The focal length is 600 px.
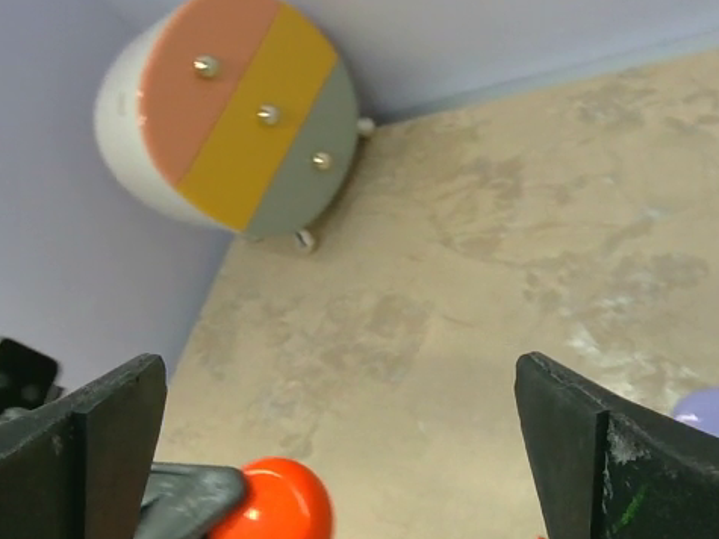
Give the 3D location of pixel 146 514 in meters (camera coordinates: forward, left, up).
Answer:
(0.219, 0.082, -0.093)

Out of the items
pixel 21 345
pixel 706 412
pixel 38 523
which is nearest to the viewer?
pixel 38 523

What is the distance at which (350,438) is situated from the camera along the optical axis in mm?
508

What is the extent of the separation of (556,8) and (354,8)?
0.194m

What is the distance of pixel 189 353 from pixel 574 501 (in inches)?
27.79

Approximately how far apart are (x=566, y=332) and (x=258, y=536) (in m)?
0.284

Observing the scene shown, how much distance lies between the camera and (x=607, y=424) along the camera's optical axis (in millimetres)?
97

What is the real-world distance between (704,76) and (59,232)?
0.674 metres

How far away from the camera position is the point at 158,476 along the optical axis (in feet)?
0.742

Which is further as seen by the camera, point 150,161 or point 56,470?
point 150,161

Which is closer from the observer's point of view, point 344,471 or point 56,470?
point 56,470

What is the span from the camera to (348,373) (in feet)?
1.798

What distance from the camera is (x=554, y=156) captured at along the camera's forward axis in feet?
1.657

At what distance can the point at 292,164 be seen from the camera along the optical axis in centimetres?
62.5

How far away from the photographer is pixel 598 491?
100 mm

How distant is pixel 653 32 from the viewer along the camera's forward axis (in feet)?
1.613

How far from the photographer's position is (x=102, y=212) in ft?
2.424

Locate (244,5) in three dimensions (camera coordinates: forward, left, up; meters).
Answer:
(0.574, 0.110, 0.251)

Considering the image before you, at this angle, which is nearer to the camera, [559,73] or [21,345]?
[21,345]

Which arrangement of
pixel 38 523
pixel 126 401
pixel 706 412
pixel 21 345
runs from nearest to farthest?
pixel 38 523, pixel 126 401, pixel 21 345, pixel 706 412

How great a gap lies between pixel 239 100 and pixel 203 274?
1.048 ft

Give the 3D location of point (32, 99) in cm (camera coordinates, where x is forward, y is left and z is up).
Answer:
(68.5, 37.9, 19.7)

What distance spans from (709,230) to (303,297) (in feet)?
1.292
